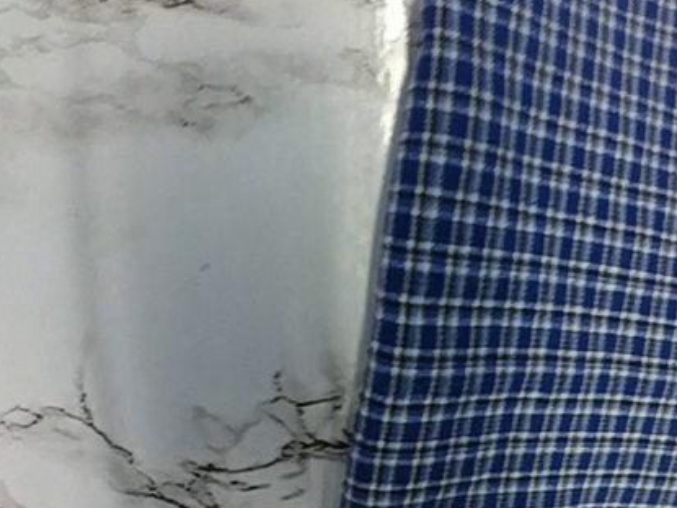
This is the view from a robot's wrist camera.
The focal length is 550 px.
- Could you estimate how far pixel column 82, row 276 is from the camera?
A) 0.463 m B) 1.002 m C) 0.099 m D) 0.214 m
- C
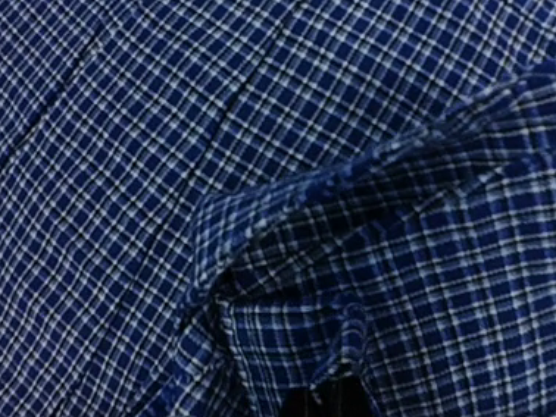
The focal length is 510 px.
- Could you estimate how far pixel column 368, row 240 is from the camera?
A) 1.027 m B) 0.127 m C) 0.512 m D) 0.255 m
- B
